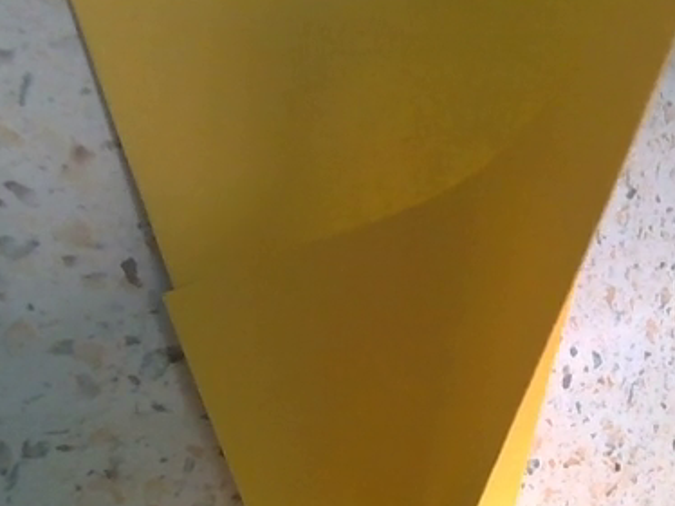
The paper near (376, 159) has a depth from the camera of 4.1 inches.
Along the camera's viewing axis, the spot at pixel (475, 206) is 4.1 inches out.
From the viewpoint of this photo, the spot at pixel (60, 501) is 3.4 inches away.
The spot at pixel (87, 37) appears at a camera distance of 3.5 inches.
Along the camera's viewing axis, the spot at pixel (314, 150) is 4.0 inches out.
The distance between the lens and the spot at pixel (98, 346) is 3.5 inches.
